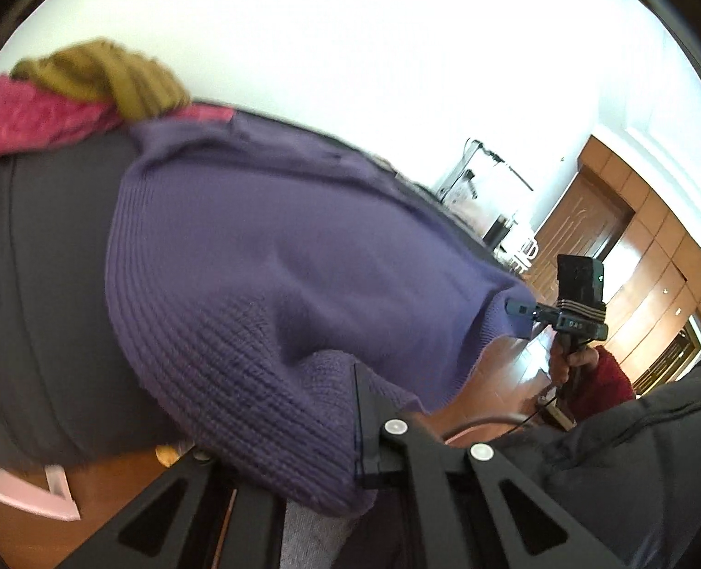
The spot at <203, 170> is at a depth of 264 mm.
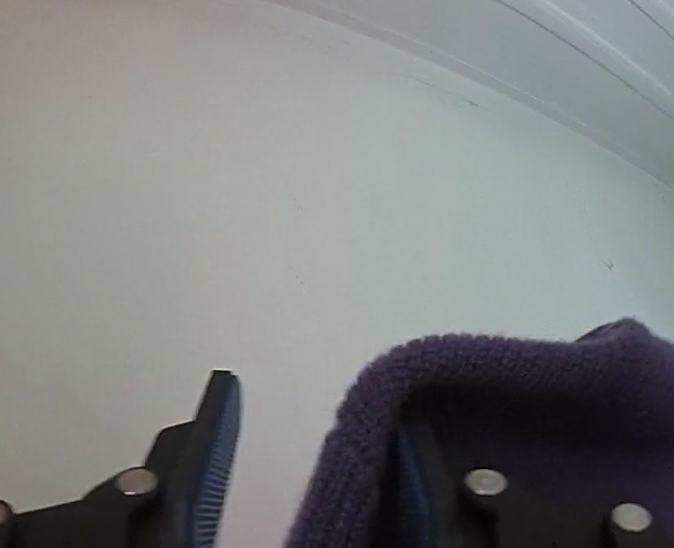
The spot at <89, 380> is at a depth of 767 mm.
